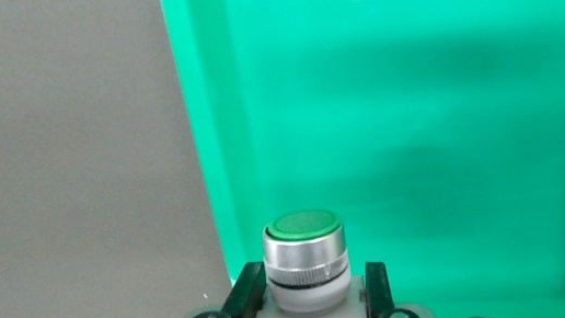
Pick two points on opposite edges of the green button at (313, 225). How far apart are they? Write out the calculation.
True span ≈ 2.3 cm
Opposite edges: (269, 225), (339, 225)
Apparent span = 339 - 269 = 70 px
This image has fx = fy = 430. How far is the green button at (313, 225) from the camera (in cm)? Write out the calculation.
Depth = focal length × true span / apparent span = 430 × 2.3 / 70 = 14.1 cm
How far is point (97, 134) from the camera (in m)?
0.282
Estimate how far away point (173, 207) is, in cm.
29.8
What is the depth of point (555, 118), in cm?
25.2
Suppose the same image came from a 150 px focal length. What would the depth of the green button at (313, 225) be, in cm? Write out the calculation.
Depth = focal length × true span / apparent span = 150 × 2.3 / 70 = 4.9 cm
